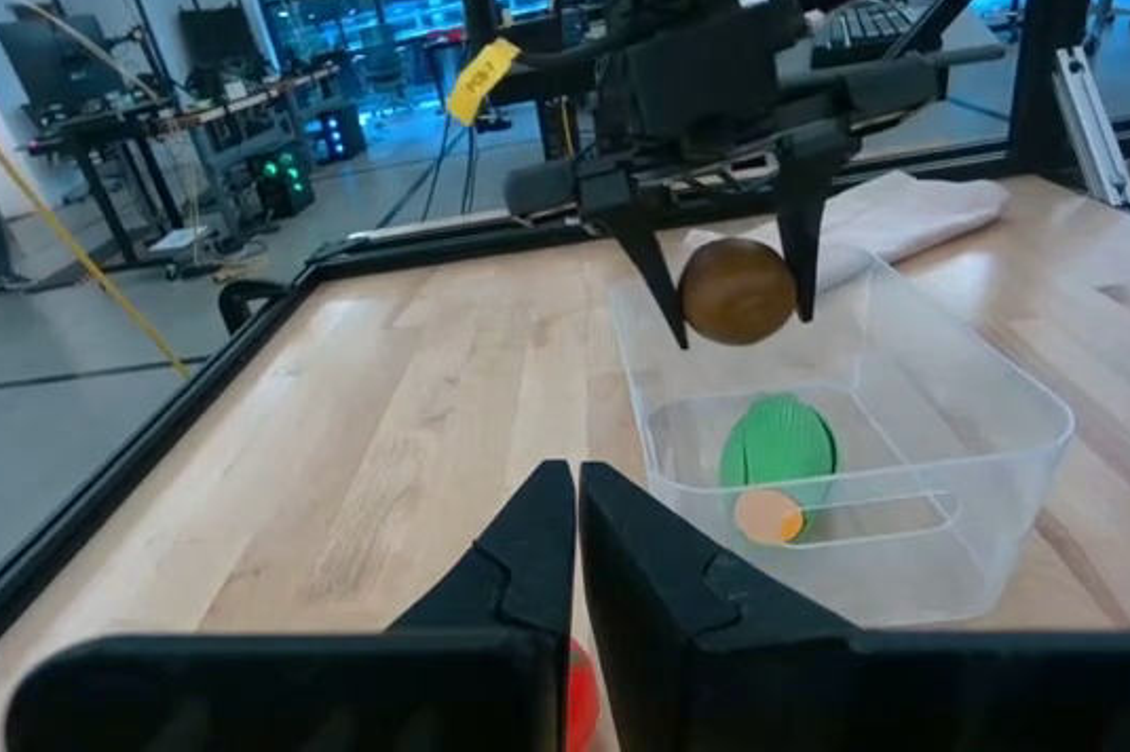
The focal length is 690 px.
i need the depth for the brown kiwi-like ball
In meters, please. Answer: Approx. 0.307m
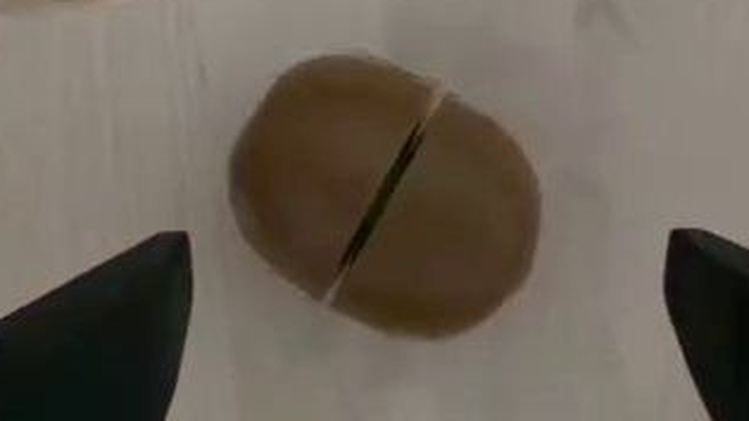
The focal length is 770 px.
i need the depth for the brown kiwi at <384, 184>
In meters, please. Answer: Approx. 0.150m
